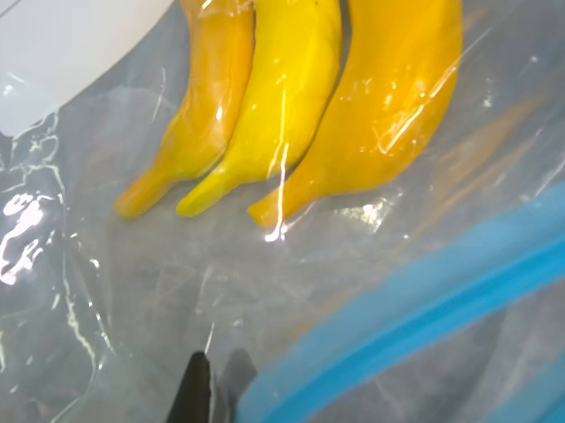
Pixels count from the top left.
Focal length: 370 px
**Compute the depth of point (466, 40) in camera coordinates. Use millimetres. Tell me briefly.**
Looks like 148 mm.

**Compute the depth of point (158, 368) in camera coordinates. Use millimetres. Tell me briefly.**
Somewhere near 156 mm.

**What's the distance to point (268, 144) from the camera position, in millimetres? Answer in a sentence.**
The camera is 141 mm from point (268, 144).

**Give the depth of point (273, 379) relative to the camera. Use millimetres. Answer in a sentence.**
I'd estimate 144 mm.

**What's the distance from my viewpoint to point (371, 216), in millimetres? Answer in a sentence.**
That's 143 mm.

